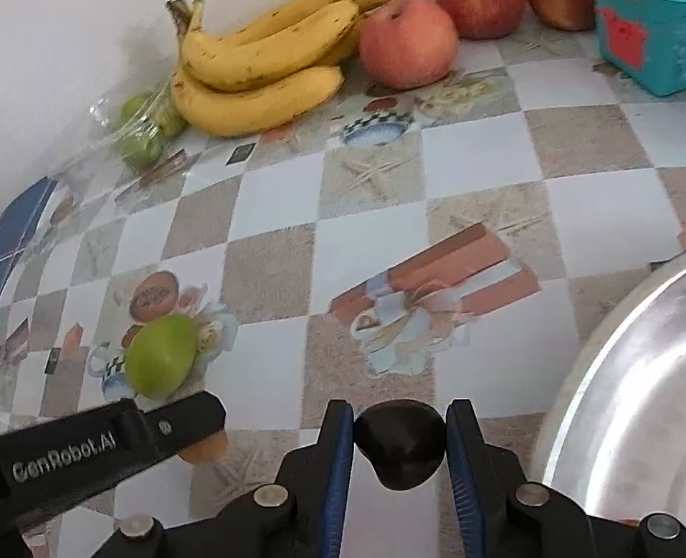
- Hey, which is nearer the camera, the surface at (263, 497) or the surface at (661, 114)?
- The surface at (263, 497).
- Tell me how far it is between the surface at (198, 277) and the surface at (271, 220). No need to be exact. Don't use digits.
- Six centimetres.
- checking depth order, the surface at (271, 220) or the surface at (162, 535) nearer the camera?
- The surface at (162, 535).
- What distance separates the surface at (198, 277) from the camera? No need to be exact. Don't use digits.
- Twenty-eight centimetres.
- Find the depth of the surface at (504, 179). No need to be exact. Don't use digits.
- Twenty-two centimetres.
